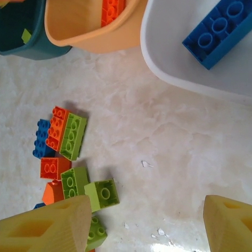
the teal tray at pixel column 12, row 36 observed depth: 379 mm
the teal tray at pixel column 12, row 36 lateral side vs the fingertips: Left
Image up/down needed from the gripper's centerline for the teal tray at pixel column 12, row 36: Up
